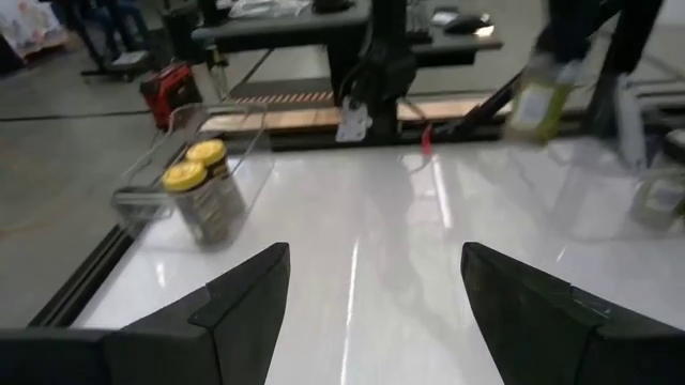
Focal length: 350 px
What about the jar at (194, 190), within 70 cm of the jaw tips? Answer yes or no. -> Yes
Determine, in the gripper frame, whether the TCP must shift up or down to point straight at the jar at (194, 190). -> Down
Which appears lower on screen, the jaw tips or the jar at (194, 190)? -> The jaw tips
